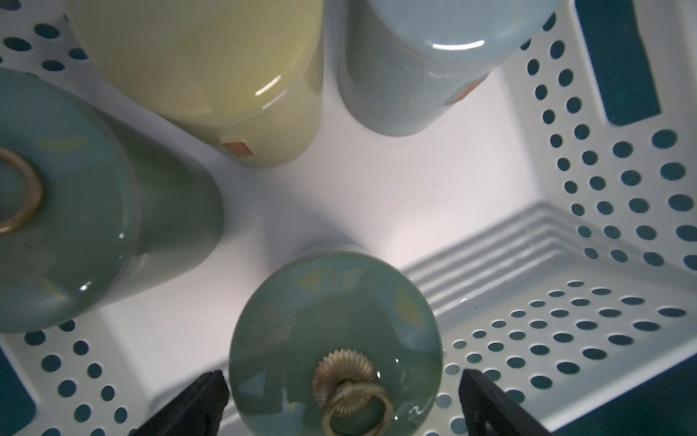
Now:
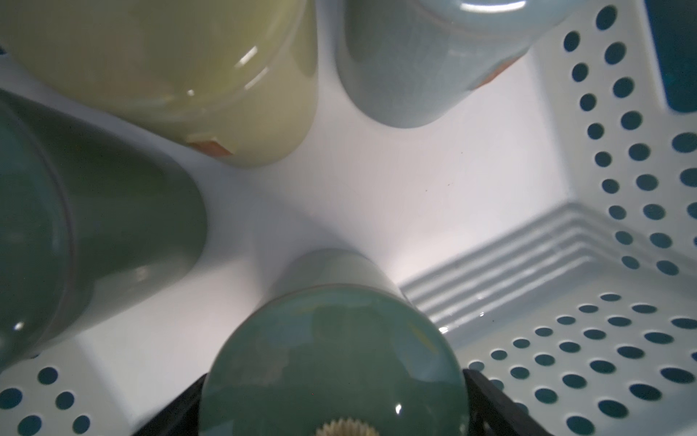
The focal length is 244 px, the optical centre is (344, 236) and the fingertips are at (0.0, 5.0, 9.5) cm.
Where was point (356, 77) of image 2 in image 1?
[354, 93]
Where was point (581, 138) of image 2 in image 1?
[545, 146]
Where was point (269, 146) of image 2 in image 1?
[282, 149]
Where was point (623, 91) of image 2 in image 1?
[574, 108]
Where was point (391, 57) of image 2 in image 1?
[382, 79]
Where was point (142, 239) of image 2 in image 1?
[178, 222]
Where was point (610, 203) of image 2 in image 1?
[571, 201]
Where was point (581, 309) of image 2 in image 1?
[551, 294]
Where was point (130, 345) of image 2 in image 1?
[150, 324]
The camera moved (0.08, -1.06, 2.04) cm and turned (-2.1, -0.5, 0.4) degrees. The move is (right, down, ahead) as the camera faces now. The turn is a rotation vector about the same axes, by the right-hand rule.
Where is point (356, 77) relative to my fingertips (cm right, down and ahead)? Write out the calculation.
Same point in image 1: (354, 93)
Lens distortion: small
With the camera's turn undone = (354, 93) rotated by (2.1, 0.5, -0.4) degrees = (355, 81)
Shift in y = 81 - 77 = 4 px, too small to triangulate
Estimated depth ~ 11.2 cm
Right of the camera ~ 0.6 cm
Down from the camera ~ -6.9 cm
From the fingertips = (right, down, depth) - fingertips = (0.6, -6.9, 11.2) - (0.0, 5.0, 9.5) = (0.6, -11.9, 1.7) cm
Would the fingertips close on that exact spot? no
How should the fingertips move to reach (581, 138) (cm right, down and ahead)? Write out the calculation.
Same point in image 1: (545, 146)
Lens distortion: small
With the camera's turn undone = (545, 146) rotated by (2.1, 0.5, -0.4) degrees = (551, 134)
Shift in x = 551 - 581 = -30 px
Pixels from centre = 551 - 344 = 207 px
Depth = (focal length * move right - pixels from centre * move ahead) / shift = (244 * 0.08 - 207 * 2.04) / (-30) = (19.52 - 422.28) / (-30) = -402.76 / (-30) = 13.4 cm
Right of the camera ~ 13.0 cm
Down from the camera ~ -5.1 cm
From the fingertips = (right, down, depth) - fingertips = (13.0, -5.1, 13.4) - (0.0, 5.0, 9.5) = (13.0, -10.1, 3.9) cm
Would the fingertips close on that exact spot? no
